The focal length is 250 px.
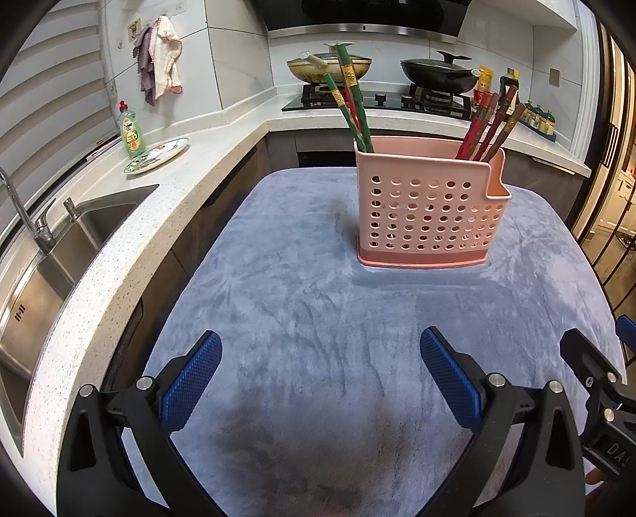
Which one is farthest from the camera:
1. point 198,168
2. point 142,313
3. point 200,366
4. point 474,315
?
point 198,168

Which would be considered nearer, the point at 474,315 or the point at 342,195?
the point at 474,315

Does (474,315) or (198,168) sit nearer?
(474,315)

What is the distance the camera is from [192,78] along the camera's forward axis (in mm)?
538

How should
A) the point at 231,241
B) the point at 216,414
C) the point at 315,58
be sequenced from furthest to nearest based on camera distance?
the point at 315,58 → the point at 231,241 → the point at 216,414

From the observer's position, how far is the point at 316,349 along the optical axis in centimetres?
23.1

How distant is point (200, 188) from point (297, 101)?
65.2 centimetres

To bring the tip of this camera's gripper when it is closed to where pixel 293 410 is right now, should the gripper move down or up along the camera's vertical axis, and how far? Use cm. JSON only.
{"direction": "down", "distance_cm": 10.2}

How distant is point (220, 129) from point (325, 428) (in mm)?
767

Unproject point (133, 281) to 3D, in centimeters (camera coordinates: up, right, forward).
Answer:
(-3.0, -23.3, 24.1)

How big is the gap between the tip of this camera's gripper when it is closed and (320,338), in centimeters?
11.8

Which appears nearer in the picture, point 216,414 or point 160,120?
point 216,414

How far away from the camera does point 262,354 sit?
0.231 meters

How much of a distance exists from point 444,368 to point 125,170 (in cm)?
74.8

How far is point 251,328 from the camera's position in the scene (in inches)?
9.95

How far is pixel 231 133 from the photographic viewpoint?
1.903 ft

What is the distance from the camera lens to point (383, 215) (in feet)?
0.815

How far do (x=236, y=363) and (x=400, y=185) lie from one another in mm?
241

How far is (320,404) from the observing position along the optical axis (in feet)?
0.628

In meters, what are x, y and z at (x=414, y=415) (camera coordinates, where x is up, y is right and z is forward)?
(-0.140, 0.085, 0.172)

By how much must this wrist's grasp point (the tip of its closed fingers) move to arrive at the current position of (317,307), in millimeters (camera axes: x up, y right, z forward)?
(-19, -1, 136)

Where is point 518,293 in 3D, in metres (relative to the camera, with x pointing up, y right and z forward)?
(-0.046, 0.260, 0.236)

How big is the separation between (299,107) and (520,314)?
31.72 inches

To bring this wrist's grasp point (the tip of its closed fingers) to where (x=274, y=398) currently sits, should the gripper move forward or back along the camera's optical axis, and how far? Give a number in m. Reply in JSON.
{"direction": "forward", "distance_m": 0.067}

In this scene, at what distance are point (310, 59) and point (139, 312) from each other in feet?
2.272

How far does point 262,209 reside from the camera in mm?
413

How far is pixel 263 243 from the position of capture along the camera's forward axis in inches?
13.70
